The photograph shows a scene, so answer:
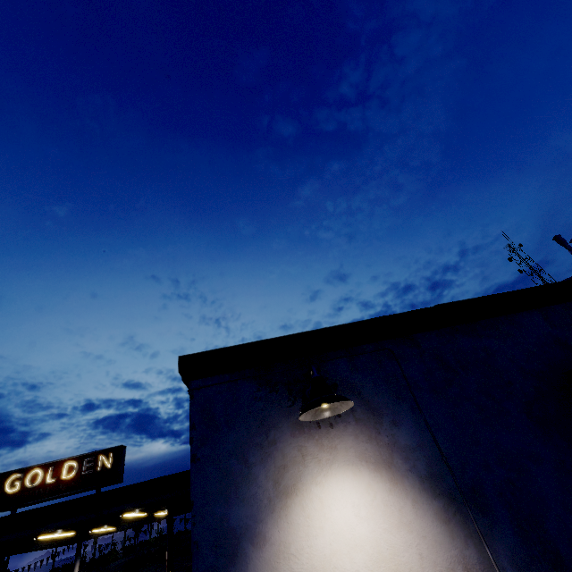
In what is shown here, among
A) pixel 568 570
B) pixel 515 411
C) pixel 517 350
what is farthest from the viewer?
pixel 517 350

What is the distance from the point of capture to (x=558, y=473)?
8.18 ft

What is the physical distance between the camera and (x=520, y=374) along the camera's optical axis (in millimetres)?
3027

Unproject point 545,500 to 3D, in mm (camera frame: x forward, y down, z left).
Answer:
(2371, 1782, -2153)

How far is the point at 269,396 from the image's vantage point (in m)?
2.87

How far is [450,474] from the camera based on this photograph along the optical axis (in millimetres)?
2480

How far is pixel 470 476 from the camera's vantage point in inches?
97.2

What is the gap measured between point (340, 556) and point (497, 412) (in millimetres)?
1948

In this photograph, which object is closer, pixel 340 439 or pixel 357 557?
pixel 357 557

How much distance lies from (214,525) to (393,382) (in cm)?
202

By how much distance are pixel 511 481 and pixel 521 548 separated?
1.46 ft

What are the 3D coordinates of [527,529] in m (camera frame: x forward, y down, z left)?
(2.26, 1.92, -1.91)

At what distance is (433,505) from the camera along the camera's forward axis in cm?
235

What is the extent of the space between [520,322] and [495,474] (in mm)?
1816

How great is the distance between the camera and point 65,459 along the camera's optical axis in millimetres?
13664

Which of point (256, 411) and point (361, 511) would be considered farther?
point (256, 411)

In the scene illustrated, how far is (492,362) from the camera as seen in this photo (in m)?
3.11

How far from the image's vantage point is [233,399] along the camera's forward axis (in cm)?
284

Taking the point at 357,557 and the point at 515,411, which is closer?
the point at 357,557

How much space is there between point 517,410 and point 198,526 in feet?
10.1

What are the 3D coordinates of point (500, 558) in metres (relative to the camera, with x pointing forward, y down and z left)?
(2.16, 2.05, -1.62)

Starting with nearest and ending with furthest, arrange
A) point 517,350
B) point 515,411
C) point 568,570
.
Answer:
point 568,570, point 515,411, point 517,350

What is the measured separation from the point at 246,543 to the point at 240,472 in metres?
0.47
